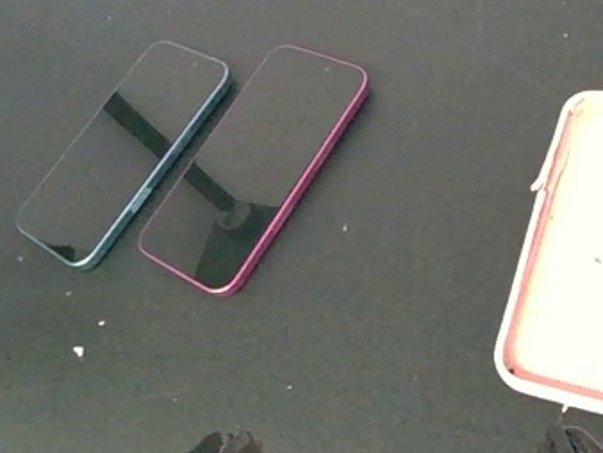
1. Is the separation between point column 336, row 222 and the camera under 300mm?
no
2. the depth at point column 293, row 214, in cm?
36.9cm, roughly.
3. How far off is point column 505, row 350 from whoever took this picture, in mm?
It's 292mm away.
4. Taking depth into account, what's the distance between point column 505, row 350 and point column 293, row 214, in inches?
It comes to 5.2in.
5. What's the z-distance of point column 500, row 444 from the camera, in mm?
About 279mm from the camera.
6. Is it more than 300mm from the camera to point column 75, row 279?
yes
